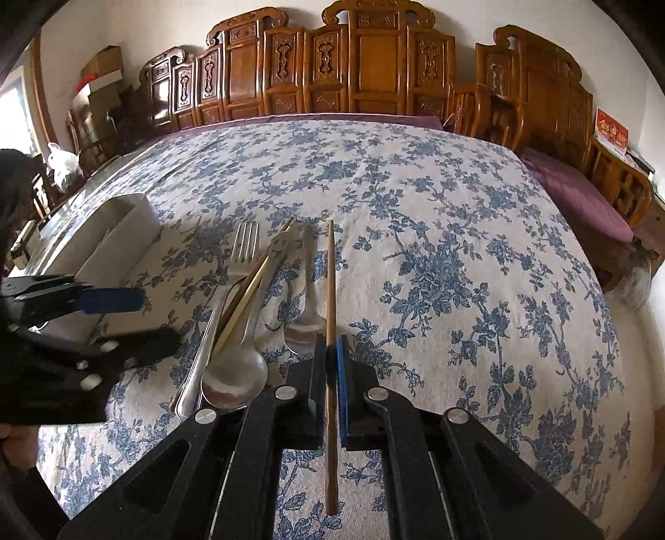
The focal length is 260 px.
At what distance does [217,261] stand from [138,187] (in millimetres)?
373

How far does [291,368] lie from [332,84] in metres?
1.268

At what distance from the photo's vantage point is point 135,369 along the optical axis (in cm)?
15.3

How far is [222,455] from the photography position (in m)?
0.060

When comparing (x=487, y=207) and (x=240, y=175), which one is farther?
(x=240, y=175)

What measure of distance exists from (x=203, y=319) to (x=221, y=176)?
266mm

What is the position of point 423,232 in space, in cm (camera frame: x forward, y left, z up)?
(23.6, -9.0, 4.7)

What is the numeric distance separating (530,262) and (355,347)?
0.204 meters

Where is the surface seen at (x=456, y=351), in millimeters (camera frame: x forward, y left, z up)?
(156, -86, -48)

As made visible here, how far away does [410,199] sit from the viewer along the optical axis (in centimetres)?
27.6

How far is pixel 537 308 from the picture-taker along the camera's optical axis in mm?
169

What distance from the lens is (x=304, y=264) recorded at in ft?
0.708

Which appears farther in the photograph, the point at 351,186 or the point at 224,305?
the point at 351,186

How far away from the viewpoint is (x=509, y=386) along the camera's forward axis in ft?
0.435

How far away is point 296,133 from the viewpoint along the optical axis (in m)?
0.467

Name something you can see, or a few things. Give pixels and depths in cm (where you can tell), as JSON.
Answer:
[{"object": "small spoon", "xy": [306, 328], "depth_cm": 17.5}, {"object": "large spoon", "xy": [235, 374], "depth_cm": 14.8}, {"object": "brown wooden chopstick", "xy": [331, 270]}, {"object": "fork", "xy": [244, 249], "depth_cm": 23.4}, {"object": "cloth-covered table", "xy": [457, 208], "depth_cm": 26.3}, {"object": "organizer tray", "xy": [125, 233], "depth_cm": 20.9}]

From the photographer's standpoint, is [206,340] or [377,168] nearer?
[206,340]

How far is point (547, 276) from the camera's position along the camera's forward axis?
19.2 centimetres
